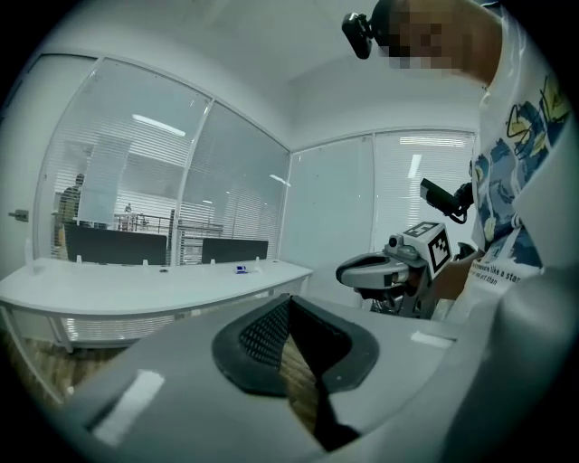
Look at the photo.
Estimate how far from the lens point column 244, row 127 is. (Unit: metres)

roughly 1.30 m

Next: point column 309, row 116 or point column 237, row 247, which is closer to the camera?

point column 237, row 247

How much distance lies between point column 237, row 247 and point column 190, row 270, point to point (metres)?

roughly 0.51 m

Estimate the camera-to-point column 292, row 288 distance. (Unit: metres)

roughly 1.45 m

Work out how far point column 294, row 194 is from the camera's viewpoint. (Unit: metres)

roughly 1.77 m

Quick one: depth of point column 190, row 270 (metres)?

roughly 0.90 m

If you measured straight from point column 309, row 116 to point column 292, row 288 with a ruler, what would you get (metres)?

roughly 2.44 m

